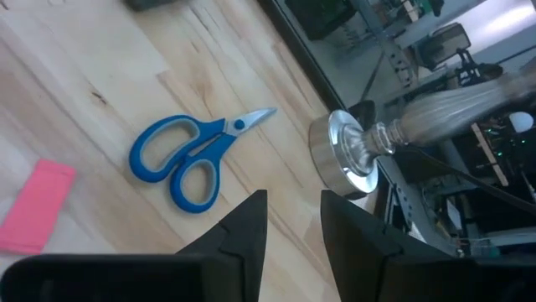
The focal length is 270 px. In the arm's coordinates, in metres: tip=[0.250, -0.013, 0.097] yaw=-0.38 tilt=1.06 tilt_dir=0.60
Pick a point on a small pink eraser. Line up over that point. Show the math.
Small pink eraser: pixel (27, 229)
Spot straight below the gripper: (161, 233)
Error right in the picture ≈ -0.071 m
Error up in the picture ≈ -0.008 m
Picture right, in the arm's axes = (cos(yaw), sin(yaw)) = (cos(-0.38), sin(-0.38)) = (0.929, -0.371)
Picture up, in the arm's axes = (-sin(yaw), cos(yaw)) = (0.371, 0.929)
Move = error right × picture right + error up × picture up = -0.071 × (0.929, -0.371) + (-0.008) × (0.371, 0.929) = (-0.069, 0.019) m
Goal = tip + move = (0.250, -0.013) + (-0.069, 0.019) = (0.181, 0.006) m
Length of the move = √((-0.069)² + 0.019²) = 0.072 m
Lined up to begin with (within 0.02 m)? 0.072 ≥ 0.02, so no
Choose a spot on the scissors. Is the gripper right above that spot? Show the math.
Scissors: pixel (222, 130)
Spot straight below the gripper: (161, 233)
Error right in the picture ≈ 0.039 m
Error up in the picture ≈ 0.095 m
Picture right, in the arm's axes = (cos(yaw), sin(yaw)) = (cos(-0.38), sin(-0.38)) = (0.929, -0.371)
Picture up, in the arm's axes = (-sin(yaw), cos(yaw)) = (0.371, 0.929)
Move = error right × picture right + error up × picture up = 0.039 × (0.929, -0.371) + 0.095 × (0.371, 0.929) = (0.071, 0.074) m
Goal = tip + move = (0.250, -0.013) + (0.071, 0.074) = (0.321, 0.061) m
Length of the move = √(0.071² + 0.074²) = 0.103 m
Lined up (within 0.02 m)? 0.103 ≥ 0.02, so no
